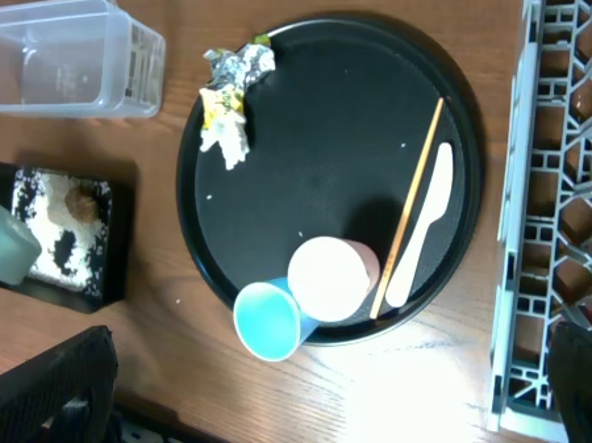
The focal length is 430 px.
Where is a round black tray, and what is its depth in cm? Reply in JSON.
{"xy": [340, 108], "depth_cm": 47.7}
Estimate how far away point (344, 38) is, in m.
0.474
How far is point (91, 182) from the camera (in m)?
0.604
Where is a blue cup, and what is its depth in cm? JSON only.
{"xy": [275, 326], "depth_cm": 42.5}
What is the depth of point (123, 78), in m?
0.500
